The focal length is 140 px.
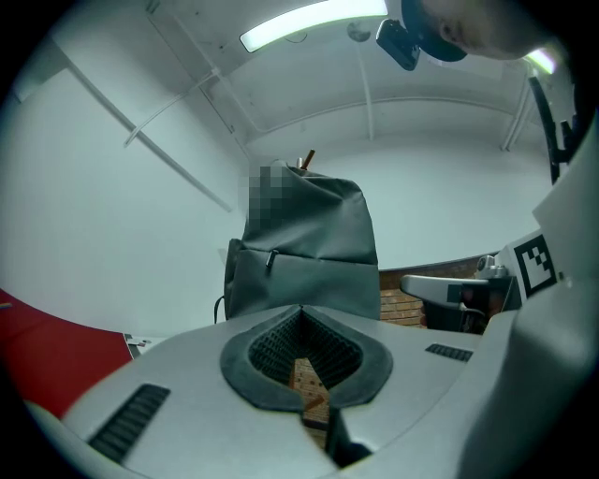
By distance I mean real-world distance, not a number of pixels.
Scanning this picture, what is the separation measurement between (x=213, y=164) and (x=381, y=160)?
187.8 cm

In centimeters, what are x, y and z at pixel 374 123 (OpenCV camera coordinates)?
(93.8, -141.4, 136.5)

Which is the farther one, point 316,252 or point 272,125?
point 272,125

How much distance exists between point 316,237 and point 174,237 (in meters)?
1.290

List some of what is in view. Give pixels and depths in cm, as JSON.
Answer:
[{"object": "backpack", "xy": [304, 252], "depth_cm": 22.9}]

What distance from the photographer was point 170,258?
2.975ft

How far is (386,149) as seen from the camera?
4.502ft

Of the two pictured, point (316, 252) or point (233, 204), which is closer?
point (316, 252)

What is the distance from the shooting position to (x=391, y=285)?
3.260ft

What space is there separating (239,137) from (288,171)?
2038 millimetres

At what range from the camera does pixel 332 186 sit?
36.0 centimetres

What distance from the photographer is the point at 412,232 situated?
97.1 centimetres

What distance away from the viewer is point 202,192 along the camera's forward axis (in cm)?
126.8

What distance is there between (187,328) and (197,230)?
35.36 inches

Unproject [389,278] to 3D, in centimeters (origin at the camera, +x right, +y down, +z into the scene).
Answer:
(73.8, 34.1, 102.2)

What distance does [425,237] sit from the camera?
913 millimetres

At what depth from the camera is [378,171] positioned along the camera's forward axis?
130.3 centimetres

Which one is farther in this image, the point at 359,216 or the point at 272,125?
the point at 272,125
